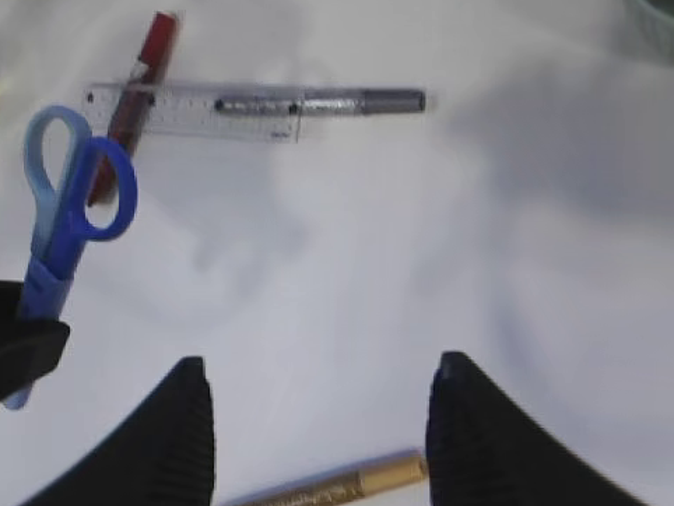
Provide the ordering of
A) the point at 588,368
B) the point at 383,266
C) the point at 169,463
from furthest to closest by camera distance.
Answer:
the point at 383,266
the point at 588,368
the point at 169,463

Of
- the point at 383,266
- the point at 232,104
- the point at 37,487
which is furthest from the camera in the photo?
the point at 37,487

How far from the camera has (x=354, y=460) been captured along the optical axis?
1.200 feet

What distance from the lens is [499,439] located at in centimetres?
9.0

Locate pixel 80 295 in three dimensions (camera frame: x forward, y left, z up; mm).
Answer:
(455, 170, -28)

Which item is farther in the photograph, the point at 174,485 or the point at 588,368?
the point at 588,368

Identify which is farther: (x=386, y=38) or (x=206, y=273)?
(x=206, y=273)

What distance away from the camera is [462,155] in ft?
1.16

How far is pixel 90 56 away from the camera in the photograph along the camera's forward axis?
46.4cm

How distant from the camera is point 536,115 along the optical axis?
339 mm

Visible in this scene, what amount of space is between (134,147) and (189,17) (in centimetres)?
9.0

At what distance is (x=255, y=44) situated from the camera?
409 millimetres

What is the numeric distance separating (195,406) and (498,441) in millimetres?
44

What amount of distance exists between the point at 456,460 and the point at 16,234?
0.45 metres

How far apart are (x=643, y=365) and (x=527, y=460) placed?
256mm

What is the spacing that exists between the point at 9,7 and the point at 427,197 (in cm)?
35.7

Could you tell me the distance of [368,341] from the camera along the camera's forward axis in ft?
1.21

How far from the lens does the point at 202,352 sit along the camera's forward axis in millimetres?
411

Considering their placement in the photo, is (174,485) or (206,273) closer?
(174,485)

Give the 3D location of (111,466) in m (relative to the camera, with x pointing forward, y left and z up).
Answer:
(0.083, 0.027, -0.026)

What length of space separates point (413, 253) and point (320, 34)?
0.456 ft

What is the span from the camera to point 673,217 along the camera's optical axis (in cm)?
31.1

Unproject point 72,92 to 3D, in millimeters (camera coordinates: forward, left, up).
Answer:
(470, 183, 111)
